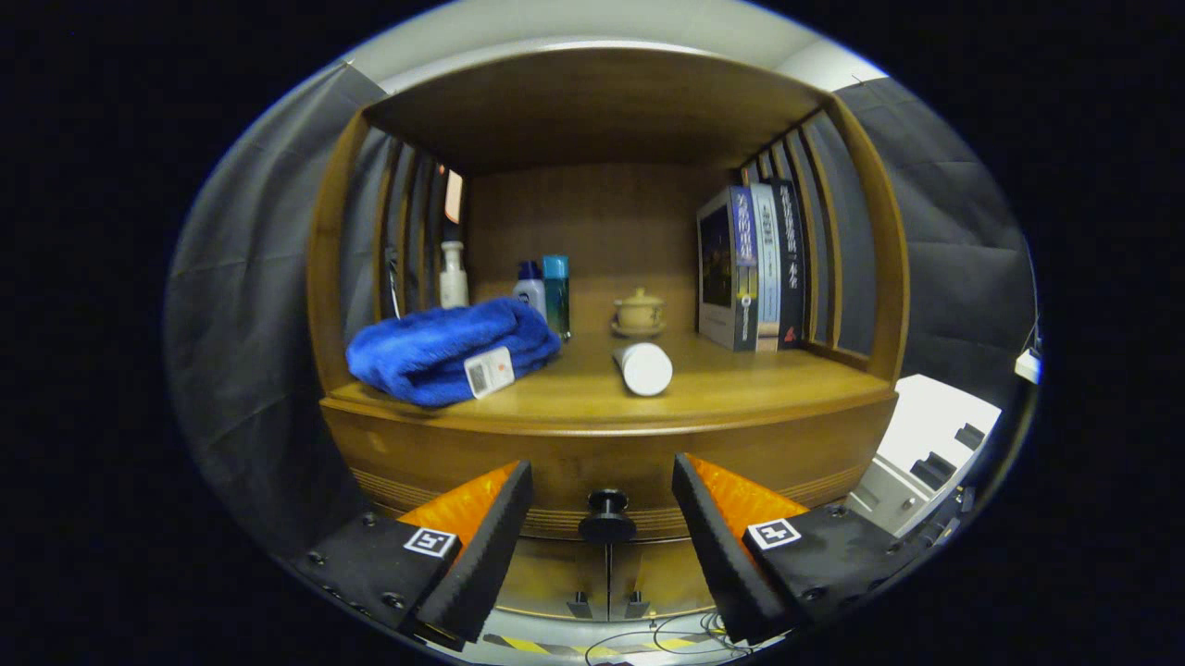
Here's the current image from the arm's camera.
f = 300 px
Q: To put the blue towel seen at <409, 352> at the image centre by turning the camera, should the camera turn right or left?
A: Left.
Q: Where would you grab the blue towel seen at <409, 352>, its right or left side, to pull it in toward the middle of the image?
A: Right.
